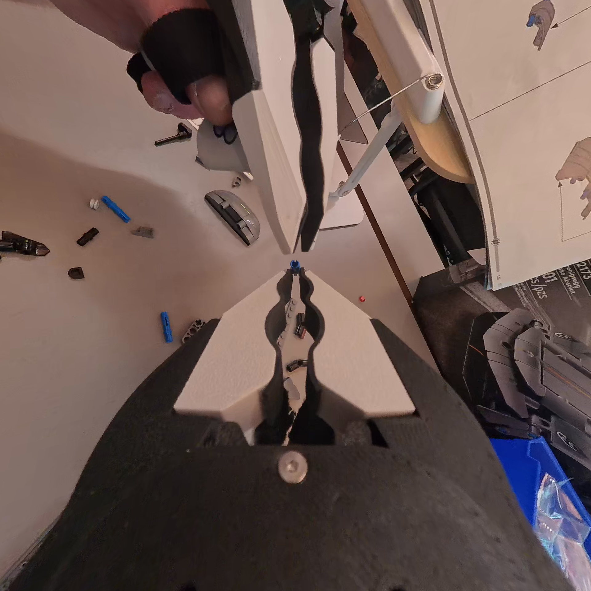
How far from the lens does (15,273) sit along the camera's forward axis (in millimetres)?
160

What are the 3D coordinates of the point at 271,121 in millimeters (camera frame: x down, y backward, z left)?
(-67, -95, 9)

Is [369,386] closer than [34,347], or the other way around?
[369,386]

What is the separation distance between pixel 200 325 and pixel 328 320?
14.5 centimetres

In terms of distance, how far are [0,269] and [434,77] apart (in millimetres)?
315

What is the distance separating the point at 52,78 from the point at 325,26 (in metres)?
0.24

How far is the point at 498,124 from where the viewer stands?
17.4 centimetres

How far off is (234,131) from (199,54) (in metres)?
0.03

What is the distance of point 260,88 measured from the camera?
9.0 centimetres

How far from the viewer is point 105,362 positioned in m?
0.17

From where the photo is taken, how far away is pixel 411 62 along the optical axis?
177 mm

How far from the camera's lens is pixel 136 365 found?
17.9 centimetres

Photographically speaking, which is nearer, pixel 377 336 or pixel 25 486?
pixel 377 336

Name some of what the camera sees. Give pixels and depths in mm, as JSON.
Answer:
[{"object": "small blue pin", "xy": [294, 264], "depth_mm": 144}, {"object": "instruction booklet", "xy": [528, 143], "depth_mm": 174}]

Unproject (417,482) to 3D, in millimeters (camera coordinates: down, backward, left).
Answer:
(36, -47, -23)

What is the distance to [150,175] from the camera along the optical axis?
0.750 feet

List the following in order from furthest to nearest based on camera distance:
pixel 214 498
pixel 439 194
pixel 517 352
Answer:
pixel 439 194 → pixel 517 352 → pixel 214 498

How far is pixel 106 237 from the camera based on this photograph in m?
0.19
